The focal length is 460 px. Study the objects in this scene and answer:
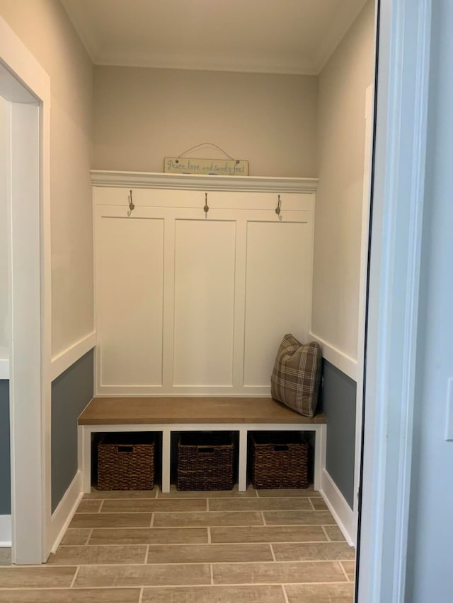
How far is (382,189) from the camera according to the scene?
912mm

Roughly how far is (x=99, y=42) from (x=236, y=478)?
2867 millimetres

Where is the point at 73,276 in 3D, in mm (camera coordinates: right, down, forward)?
(-848, -138, 2553)

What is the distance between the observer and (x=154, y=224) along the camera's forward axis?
3043 mm

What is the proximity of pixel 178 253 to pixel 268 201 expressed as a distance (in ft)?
2.29

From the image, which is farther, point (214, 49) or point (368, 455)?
point (214, 49)

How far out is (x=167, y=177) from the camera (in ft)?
9.77

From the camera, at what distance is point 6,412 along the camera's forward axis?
7.14ft

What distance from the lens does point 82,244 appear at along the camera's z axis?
108 inches

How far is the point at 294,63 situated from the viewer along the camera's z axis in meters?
3.00

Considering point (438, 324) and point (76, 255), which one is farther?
point (76, 255)

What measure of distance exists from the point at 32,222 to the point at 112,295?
1.12 m

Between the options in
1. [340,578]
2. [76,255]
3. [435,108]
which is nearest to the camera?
[435,108]

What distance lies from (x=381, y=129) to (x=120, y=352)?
2501 millimetres

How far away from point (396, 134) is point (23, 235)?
5.34ft

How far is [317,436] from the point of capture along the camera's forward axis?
2.85 meters

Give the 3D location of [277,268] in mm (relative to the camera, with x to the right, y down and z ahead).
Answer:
(350, -222, 3133)

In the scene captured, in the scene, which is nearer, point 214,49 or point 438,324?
point 438,324

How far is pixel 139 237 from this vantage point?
3.04m

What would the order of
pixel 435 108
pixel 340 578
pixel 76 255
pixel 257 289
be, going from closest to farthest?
pixel 435 108
pixel 340 578
pixel 76 255
pixel 257 289

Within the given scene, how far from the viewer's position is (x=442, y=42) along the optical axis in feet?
2.92

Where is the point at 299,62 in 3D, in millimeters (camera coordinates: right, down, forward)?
(478, -1562, 2996)

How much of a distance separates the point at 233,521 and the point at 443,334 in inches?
76.8
